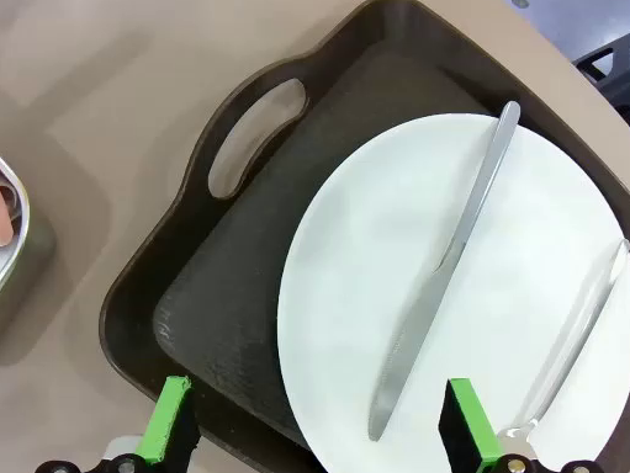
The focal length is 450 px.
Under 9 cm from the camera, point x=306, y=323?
no
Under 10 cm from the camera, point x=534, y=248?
no
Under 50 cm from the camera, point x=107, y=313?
yes
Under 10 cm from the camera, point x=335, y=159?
no
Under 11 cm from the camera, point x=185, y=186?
no
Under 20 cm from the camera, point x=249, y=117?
no
